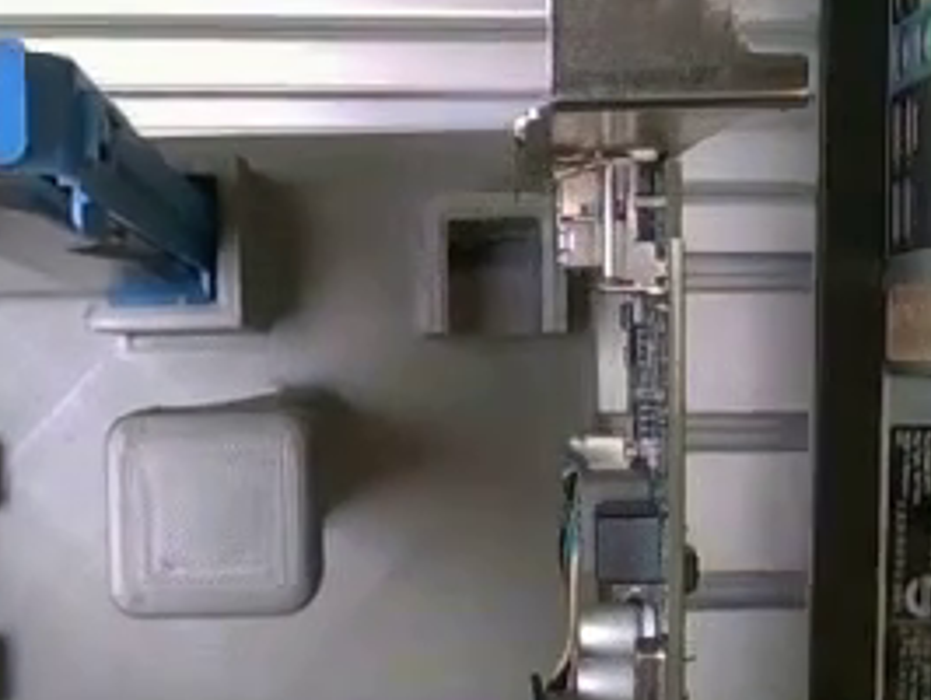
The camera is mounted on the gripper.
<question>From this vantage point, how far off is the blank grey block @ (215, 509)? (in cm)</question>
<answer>I'd say 19 centimetres.</answer>
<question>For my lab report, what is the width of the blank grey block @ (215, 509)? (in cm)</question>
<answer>Looks like 3 centimetres.</answer>
